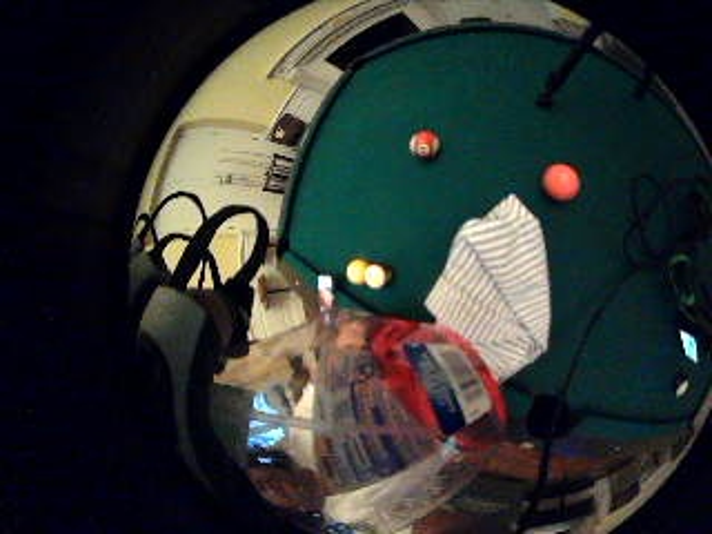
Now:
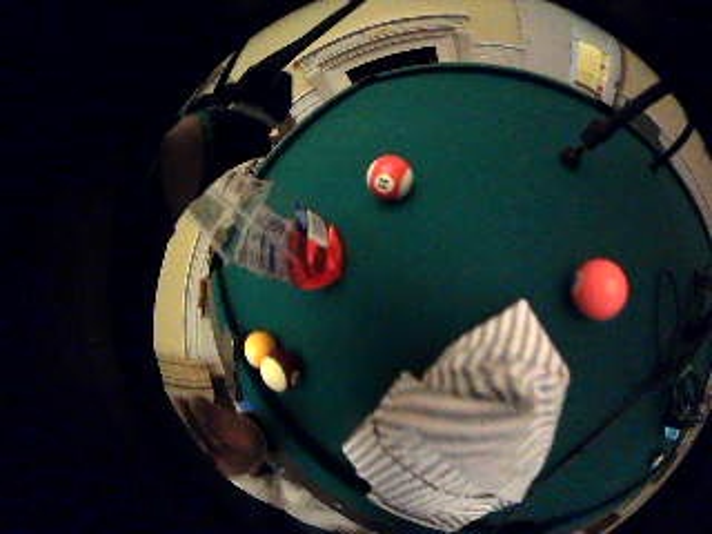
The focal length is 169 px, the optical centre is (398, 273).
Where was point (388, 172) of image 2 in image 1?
[423, 144]
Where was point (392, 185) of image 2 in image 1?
[428, 149]
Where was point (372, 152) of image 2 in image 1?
[402, 129]
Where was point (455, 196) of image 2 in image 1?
[467, 147]
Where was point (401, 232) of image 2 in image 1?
[441, 176]
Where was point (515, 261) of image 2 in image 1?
[510, 176]
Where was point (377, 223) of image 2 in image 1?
[424, 175]
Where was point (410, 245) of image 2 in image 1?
[448, 183]
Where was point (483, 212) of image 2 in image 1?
[486, 152]
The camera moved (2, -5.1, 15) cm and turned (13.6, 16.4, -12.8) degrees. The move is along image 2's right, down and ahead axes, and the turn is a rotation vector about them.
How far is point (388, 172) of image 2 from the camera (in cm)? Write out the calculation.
In image 1: (423, 144)
Lens distortion: too large to triangulate
Estimated depth ≈ 17.4 cm
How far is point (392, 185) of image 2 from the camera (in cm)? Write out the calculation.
In image 1: (428, 149)
Lens distortion: too large to triangulate
Estimated depth ≈ 17.8 cm
